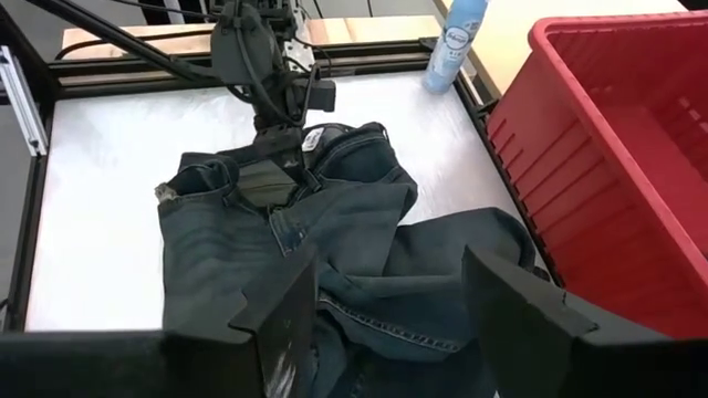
<question>The jeans @ (394, 332) - right of the hand or not?</question>
<answer>yes</answer>
<question>Quick one: in the hand's frame, is the jeans @ (394, 332) up or down from the tool line, and how far (m)? No need to be exact. Use signs: + is up.</question>
<answer>-0.22</answer>
<question>Still short of the jeans @ (394, 332) after the jaws advance 0.09 m straight ahead?</question>
<answer>yes</answer>
